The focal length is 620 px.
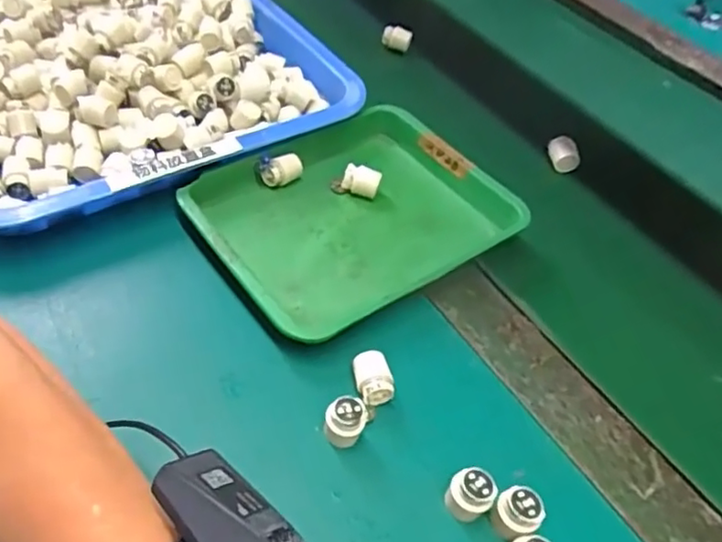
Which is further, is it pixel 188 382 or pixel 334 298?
pixel 334 298

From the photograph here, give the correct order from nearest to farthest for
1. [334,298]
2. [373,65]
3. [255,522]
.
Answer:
[255,522], [334,298], [373,65]

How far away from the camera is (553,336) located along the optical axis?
43.9 centimetres

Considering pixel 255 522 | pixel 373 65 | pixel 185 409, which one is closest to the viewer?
pixel 255 522

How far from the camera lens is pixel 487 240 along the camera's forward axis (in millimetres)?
448

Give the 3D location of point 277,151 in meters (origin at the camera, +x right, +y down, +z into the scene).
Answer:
(-0.066, -0.093, 0.477)

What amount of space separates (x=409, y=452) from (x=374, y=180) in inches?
8.24

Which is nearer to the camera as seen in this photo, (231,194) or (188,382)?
(188,382)

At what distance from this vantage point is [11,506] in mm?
238

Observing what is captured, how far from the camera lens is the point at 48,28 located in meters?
0.52

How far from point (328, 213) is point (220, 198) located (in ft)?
0.27

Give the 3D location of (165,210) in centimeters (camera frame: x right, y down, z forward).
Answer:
(-14.7, -4.6, 44.7)

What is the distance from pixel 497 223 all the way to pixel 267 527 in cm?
30.0

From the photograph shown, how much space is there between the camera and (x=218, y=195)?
1.500ft

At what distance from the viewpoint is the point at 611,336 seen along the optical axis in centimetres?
45.0

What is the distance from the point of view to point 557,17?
810mm

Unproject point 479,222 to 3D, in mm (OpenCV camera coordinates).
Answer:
(83, -35, 467)

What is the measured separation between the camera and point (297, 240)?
441mm

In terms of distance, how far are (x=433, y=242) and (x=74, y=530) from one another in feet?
1.00

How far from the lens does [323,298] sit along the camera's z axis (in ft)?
1.36

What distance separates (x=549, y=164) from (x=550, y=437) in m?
0.28

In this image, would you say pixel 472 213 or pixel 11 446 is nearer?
pixel 11 446

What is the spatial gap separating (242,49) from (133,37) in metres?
0.10
